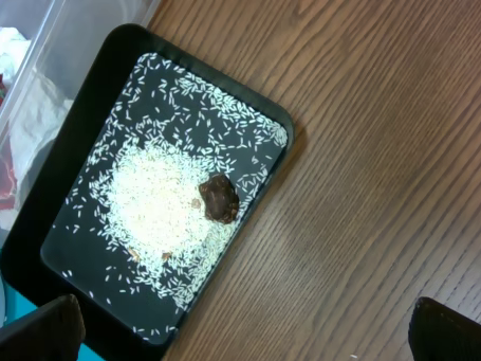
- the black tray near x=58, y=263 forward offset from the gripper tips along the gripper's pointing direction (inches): 8.7
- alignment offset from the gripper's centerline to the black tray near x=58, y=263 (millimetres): left: 197 and down: 149
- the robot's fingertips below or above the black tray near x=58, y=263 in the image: below
